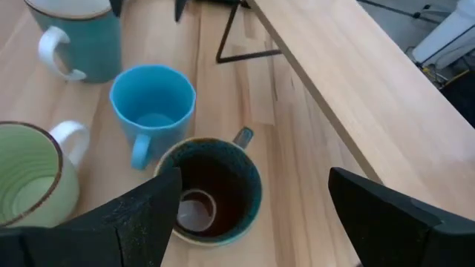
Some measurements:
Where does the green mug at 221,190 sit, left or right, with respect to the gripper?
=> left
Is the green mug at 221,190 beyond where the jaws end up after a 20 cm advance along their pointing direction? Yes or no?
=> no
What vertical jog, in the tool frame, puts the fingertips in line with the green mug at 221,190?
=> down: 10.9 cm
